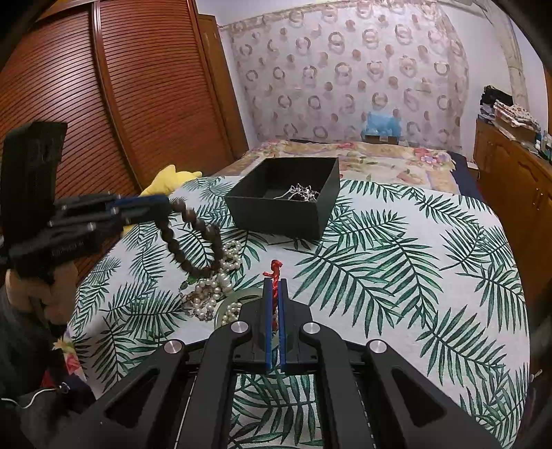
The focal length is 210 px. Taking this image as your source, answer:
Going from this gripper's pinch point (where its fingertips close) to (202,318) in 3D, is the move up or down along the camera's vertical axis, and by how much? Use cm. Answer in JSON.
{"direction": "down", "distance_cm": 5.5}

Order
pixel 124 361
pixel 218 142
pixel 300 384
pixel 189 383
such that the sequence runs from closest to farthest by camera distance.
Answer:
pixel 189 383
pixel 300 384
pixel 124 361
pixel 218 142

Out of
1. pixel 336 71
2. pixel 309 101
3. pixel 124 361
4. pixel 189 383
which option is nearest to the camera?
pixel 189 383

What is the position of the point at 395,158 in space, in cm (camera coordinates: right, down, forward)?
(69.6, -43.1, 103.4)

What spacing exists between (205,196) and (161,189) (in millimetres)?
401

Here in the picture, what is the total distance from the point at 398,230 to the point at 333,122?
6.534 feet

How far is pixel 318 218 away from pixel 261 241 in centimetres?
8.7

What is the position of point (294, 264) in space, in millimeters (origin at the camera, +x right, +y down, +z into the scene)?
(23, 35, 239)

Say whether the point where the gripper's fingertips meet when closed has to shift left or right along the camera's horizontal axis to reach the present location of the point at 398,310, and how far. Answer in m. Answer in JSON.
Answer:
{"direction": "right", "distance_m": 0.113}

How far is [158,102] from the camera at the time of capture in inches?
33.44

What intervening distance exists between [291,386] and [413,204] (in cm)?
28.7

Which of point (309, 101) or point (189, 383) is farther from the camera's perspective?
point (309, 101)

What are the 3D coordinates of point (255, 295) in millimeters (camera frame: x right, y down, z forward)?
(-20, 63, 208)

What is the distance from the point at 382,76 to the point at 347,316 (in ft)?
6.804

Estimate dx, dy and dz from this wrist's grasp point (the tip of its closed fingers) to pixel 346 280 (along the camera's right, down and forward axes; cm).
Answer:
(7.2, 1.2, 7.6)

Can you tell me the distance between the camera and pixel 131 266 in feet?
0.992

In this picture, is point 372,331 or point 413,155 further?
point 413,155

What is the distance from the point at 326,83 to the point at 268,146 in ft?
3.165

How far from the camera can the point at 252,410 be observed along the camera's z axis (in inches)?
4.95

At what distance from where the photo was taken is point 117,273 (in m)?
0.296

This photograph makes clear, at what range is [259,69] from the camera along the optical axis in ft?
5.724

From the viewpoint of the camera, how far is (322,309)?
0.188 m

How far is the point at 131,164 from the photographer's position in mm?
816

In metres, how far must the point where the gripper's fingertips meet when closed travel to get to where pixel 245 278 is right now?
0.116

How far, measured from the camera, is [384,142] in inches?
59.67

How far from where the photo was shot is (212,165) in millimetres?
1312

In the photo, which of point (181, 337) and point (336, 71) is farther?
point (336, 71)
